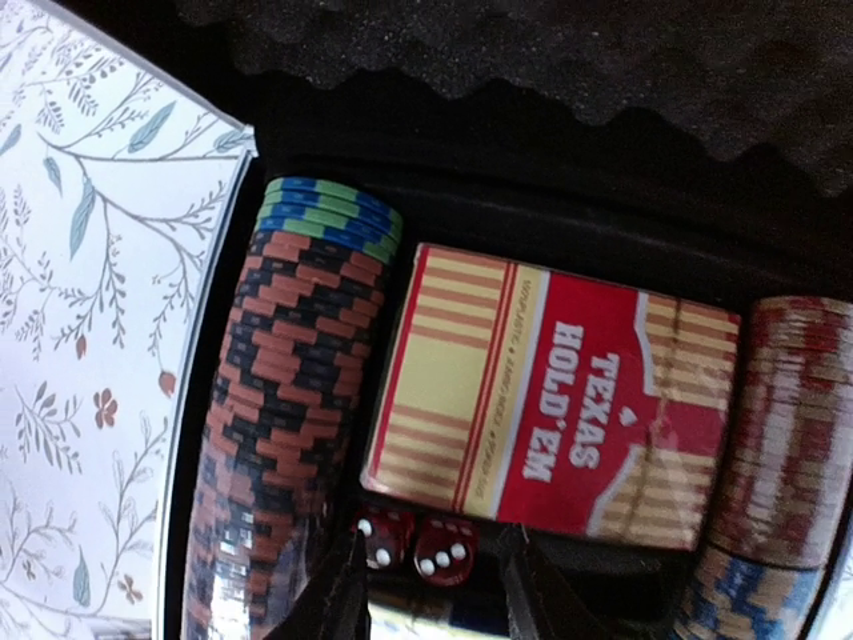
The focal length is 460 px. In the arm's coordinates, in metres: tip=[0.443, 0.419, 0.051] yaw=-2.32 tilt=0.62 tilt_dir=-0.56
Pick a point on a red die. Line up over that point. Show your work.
Red die: at (445, 550)
Where the gripper would land: (444, 526)
Offset right in the image: about 0.000 m
Offset up in the image: about -0.006 m
Image right, in the arm's axes = (cos(yaw), sin(yaw)) = (cos(-2.32), sin(-2.32)) = (-0.681, -0.732)
Image up, in the arm's axes = (-sin(yaw), cos(yaw)) = (0.732, -0.681)
Move = offset right * image right + offset up * image up = 0.000 * (-0.681, -0.732) + (-0.006) * (0.732, -0.681) = (-0.004, 0.004) m
Goal = tip + move = (0.443, 0.419) + (-0.004, 0.004) = (0.439, 0.423) m
Length of the move = sqrt((-0.004)^2 + 0.004^2) = 0.006 m
Lined up already (within 0.02 m)? 0.006 < 0.02, so yes
